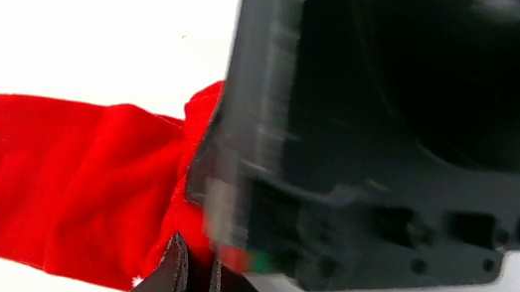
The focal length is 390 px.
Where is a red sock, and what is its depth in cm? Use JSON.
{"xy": [60, 187], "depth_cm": 17.6}
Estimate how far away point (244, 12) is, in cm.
5.2
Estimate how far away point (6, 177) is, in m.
0.183
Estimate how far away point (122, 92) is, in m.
0.188
